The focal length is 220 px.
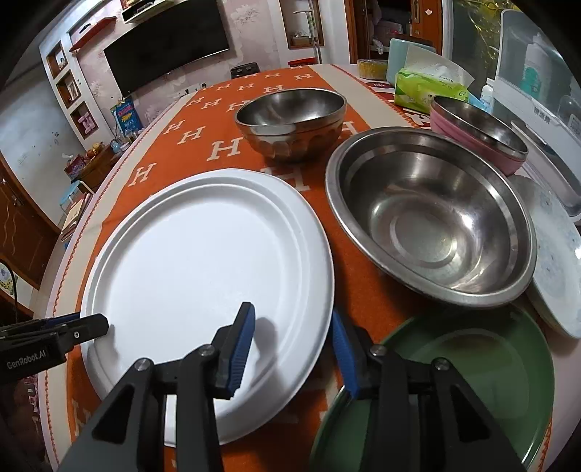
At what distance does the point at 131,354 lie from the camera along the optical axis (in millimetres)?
122

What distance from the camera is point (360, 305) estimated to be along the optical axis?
12.9 centimetres

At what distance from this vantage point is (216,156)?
24.8cm

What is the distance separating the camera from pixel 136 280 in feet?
0.521

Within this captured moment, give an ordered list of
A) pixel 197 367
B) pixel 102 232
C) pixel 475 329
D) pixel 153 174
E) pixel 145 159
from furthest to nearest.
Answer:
pixel 145 159, pixel 153 174, pixel 102 232, pixel 475 329, pixel 197 367

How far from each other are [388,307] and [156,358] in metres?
0.159

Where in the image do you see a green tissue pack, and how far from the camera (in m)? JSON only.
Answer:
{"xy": [425, 91], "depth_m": 0.231}

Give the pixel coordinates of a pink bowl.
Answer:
[479,134]

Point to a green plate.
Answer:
(472,381)

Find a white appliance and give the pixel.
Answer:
(536, 91)

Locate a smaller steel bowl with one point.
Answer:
[291,120]

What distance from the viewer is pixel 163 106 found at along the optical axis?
58.40 inches

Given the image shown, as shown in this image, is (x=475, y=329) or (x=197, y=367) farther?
(x=475, y=329)

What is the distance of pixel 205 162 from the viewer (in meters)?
0.247

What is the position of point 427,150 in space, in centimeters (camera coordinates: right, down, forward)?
(11.3, -8.3, 14.6)

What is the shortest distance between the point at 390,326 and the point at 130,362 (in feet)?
0.604

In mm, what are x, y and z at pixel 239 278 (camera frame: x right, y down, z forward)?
(-36, 19, 146)

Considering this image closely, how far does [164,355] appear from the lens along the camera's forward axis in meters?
0.122

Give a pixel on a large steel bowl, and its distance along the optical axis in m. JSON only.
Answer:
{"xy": [428, 220], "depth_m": 0.150}

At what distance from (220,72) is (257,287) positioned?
203.2 cm

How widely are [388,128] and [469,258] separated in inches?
4.73

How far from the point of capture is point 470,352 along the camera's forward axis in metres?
0.090

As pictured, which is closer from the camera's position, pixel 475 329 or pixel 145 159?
pixel 475 329
